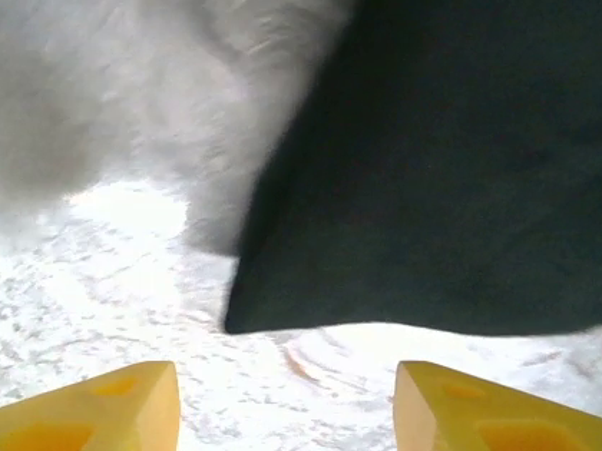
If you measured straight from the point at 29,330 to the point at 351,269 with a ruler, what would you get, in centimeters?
Roughly 7.2 cm in a straight line.

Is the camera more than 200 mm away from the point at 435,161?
No.

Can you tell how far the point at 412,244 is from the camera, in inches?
The point at 412,244 sits about 5.3 in away.

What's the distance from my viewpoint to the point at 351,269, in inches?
That's 5.3 in.

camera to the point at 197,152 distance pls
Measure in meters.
Around 0.109 m.

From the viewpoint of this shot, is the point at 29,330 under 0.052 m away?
No.

